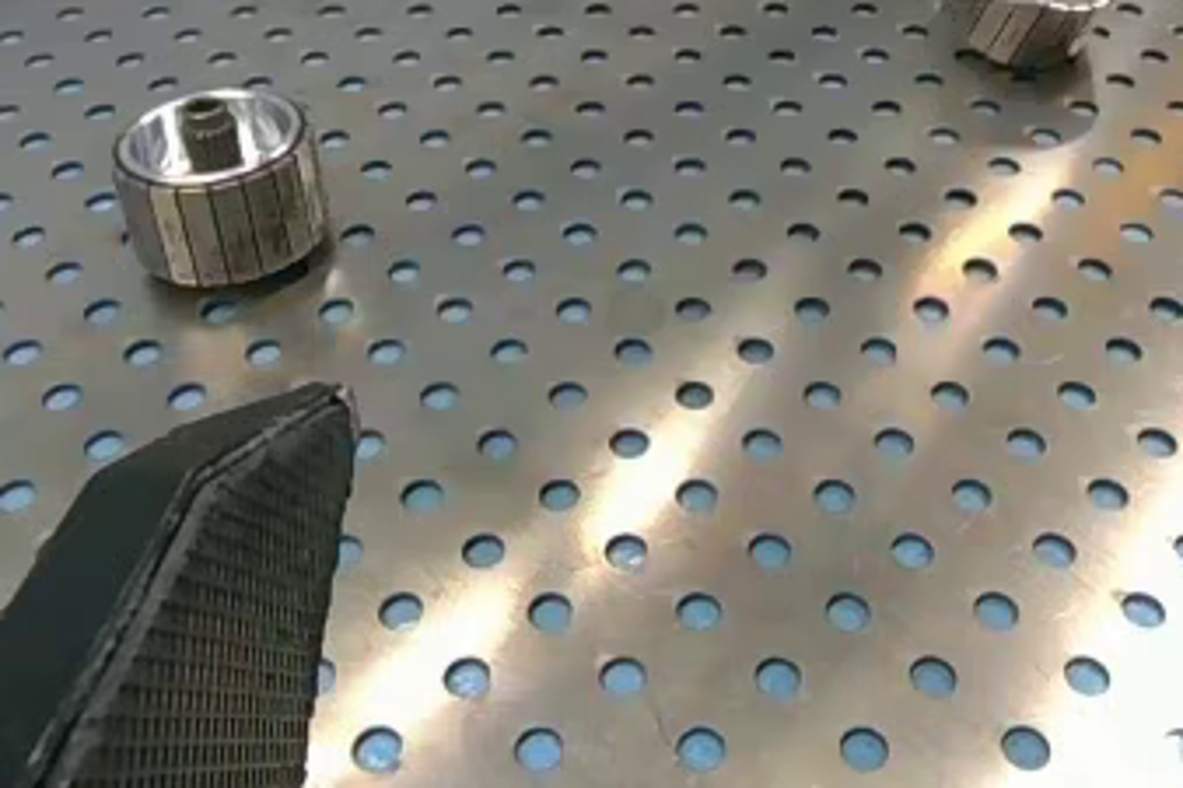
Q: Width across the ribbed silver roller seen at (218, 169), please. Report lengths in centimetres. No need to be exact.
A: 4
